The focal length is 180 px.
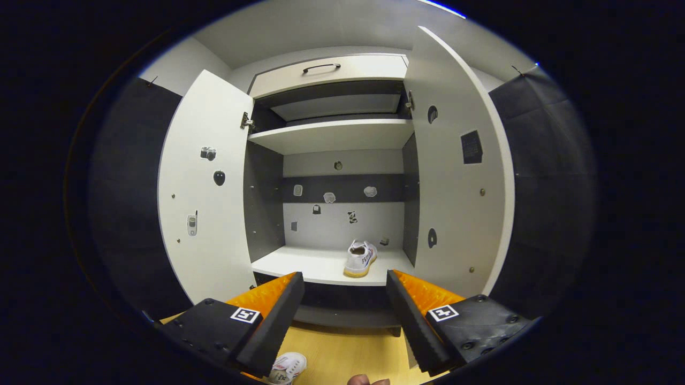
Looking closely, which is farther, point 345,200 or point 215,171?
point 345,200

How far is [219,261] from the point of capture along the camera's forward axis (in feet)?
0.996

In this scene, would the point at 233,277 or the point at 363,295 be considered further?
the point at 363,295

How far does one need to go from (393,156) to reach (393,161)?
2.5 cm

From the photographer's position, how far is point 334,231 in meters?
0.681

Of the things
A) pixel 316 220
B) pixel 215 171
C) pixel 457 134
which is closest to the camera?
pixel 457 134

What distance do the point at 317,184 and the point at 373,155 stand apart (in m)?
0.268

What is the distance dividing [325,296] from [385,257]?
28.9 cm

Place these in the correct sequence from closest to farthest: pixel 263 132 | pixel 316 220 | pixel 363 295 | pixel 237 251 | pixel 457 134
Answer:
pixel 457 134 → pixel 237 251 → pixel 263 132 → pixel 363 295 → pixel 316 220

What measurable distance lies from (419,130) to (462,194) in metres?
0.216

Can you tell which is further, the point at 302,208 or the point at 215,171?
the point at 302,208

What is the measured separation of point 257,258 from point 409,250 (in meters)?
0.499

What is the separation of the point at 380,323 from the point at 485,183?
0.511m

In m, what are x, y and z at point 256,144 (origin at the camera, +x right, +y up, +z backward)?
(-0.292, 0.199, -0.495)

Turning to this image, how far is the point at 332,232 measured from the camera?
2.237 feet

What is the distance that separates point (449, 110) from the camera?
181mm

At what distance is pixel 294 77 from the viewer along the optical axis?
38.5 centimetres

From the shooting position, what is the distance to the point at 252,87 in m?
0.400

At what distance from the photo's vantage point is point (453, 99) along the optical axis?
0.533 ft

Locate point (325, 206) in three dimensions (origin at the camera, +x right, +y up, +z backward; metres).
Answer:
(-0.076, -0.046, -0.688)

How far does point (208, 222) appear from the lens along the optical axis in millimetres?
293

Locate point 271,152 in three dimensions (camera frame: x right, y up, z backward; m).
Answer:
(-0.280, 0.192, -0.597)

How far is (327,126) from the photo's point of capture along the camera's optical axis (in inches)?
16.31
